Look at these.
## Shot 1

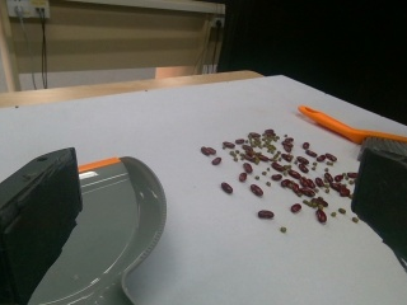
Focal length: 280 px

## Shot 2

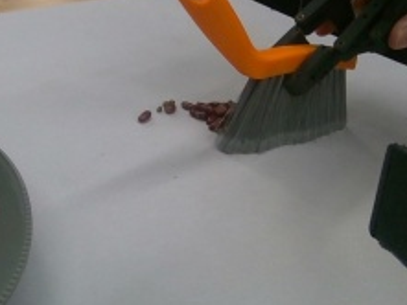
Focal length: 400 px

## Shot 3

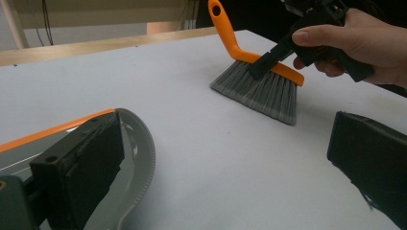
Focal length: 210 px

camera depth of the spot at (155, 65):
38.3 cm
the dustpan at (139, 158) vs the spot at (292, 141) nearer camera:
The dustpan at (139, 158)
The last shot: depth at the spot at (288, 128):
30.1 cm
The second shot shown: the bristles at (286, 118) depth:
33.6 cm
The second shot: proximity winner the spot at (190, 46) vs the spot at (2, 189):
The spot at (2, 189)
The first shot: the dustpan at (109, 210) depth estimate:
23.1 cm
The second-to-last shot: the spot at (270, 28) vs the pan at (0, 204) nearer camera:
The pan at (0, 204)
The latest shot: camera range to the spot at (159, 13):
164.2 cm
